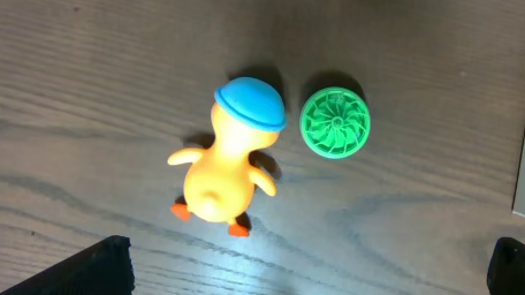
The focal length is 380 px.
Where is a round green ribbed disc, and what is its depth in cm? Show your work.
Location: (334, 114)
Opposite edges: (335, 88), (335, 158)
Size in the image = 158 - 88 = 70 px
True size ≈ 5.1 cm
Distance from the camera = focal length * true size / size in the image = 380 * 5.1 / 70 = 27.7 cm
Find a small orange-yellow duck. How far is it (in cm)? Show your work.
Location: (248, 111)
Opposite edges: (196, 214), (276, 94)
Size in the image = sqrt((276 - 196)^2 + (214 - 94)^2) = 144 px
True size ≈ 9.9 cm
Distance from the camera = focal length * true size / size in the image = 380 * 9.9 / 144 = 26.1 cm
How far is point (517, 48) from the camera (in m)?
0.301
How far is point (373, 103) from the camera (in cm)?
29.8
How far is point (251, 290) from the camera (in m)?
0.296
